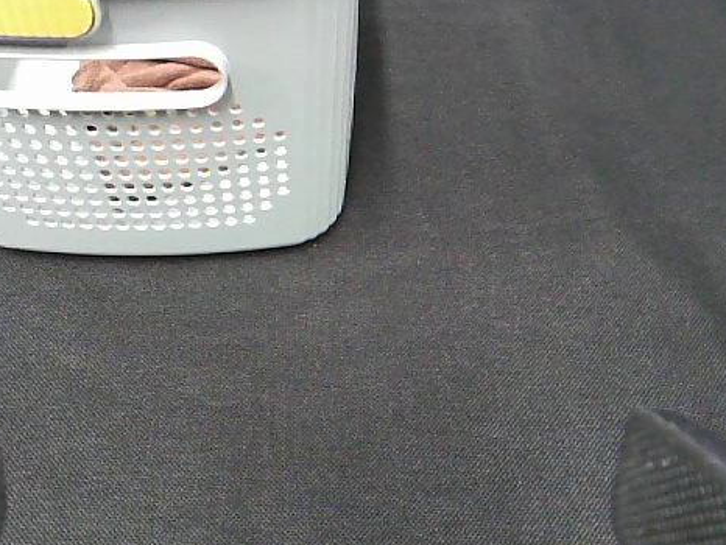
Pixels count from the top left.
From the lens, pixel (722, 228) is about 48.6 centimetres away.
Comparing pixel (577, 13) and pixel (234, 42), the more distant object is pixel (577, 13).
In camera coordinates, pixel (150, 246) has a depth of 45.0 centimetres.
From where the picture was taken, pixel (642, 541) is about 11.5 centimetres away.
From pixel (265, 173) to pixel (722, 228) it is 28.2 centimetres.
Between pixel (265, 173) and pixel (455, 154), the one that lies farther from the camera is pixel (455, 154).
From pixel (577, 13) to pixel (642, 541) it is 58.7 centimetres.
